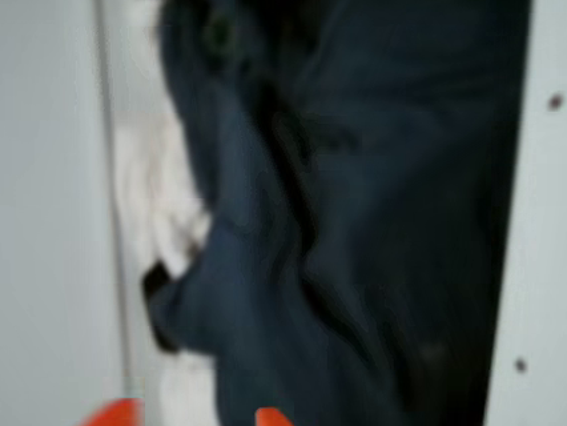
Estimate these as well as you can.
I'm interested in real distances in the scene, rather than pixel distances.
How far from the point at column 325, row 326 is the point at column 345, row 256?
9.1 centimeters
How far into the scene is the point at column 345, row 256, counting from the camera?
46.8 centimeters
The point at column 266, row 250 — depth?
58.3 centimeters
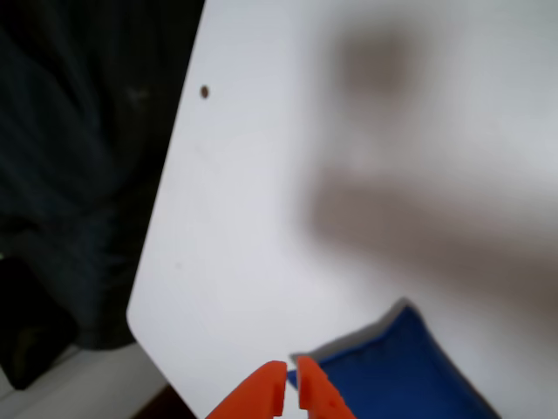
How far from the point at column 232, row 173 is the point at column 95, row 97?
19.8 centimeters
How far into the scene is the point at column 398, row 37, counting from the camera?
14.0 centimeters
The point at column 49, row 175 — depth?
37.9 centimeters
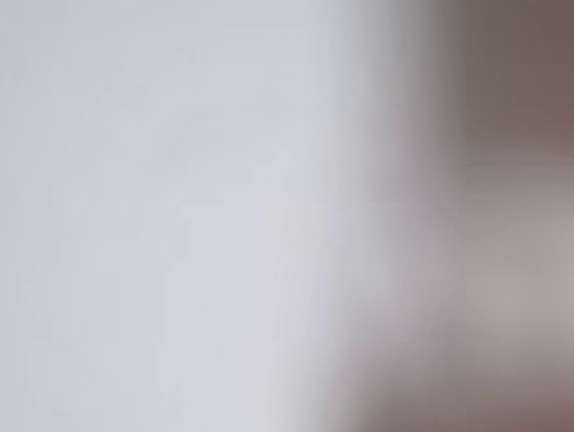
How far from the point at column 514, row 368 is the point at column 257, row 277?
4.6 centimeters
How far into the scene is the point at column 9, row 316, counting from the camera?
17.0 centimeters
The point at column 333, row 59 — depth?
11.4 centimeters
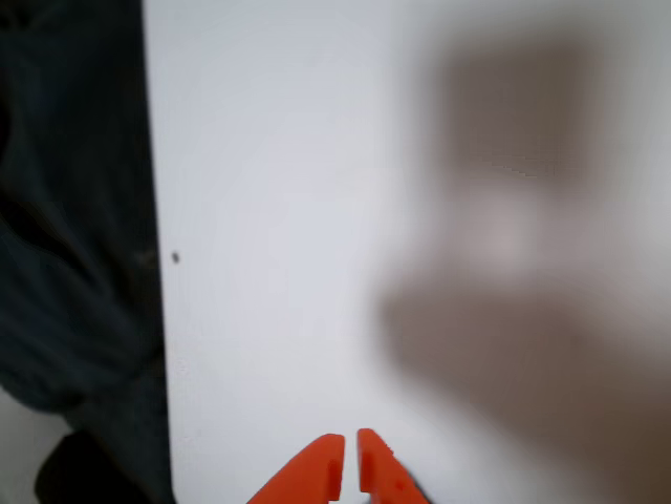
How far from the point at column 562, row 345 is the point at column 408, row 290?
5.2 centimeters
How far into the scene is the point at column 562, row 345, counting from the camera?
11.3 centimeters
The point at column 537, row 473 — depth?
13.1 centimeters
